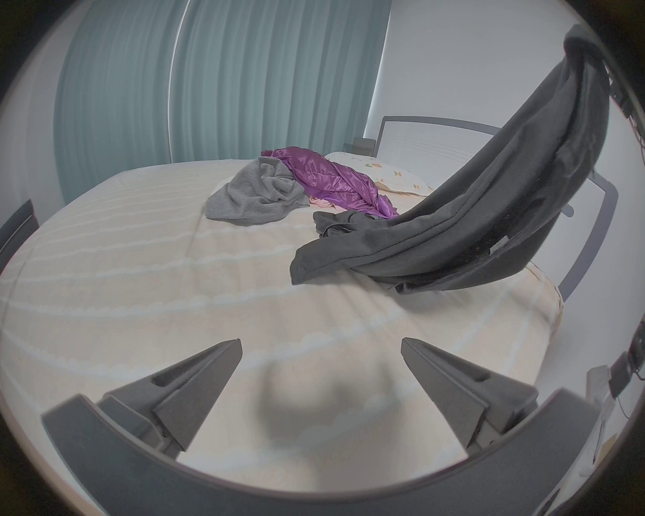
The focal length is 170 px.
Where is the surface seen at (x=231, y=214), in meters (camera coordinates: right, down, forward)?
(-0.169, -0.081, 0.299)

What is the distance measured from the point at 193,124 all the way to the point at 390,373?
178.4 centimetres

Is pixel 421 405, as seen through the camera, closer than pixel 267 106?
Yes

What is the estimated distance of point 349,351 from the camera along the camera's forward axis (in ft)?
0.518

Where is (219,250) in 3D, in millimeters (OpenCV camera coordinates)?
(-157, -12, 245)

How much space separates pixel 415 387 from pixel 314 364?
10.2 cm

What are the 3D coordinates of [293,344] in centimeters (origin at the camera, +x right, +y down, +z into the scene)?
(-2.8, 8.3, 15.6)

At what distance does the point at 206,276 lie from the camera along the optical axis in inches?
7.88

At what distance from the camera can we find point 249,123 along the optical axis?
3.654 feet

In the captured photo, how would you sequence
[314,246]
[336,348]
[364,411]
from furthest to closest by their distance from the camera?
[314,246] → [336,348] → [364,411]

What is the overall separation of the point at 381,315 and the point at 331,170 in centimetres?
40.3

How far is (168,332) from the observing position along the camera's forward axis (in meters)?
0.132

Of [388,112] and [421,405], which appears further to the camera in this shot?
[388,112]

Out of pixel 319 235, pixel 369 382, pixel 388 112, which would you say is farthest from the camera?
pixel 388 112

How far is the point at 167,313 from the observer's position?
14.7 centimetres

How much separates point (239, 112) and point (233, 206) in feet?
4.448

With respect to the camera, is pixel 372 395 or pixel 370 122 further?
pixel 370 122

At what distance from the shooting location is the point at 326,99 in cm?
116.0

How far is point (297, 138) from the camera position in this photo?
1.306 metres

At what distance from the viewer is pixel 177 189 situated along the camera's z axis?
43.8 centimetres

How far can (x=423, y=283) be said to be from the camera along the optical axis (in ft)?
0.548

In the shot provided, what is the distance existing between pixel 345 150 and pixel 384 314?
1747 mm

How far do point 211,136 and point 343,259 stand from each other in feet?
5.250
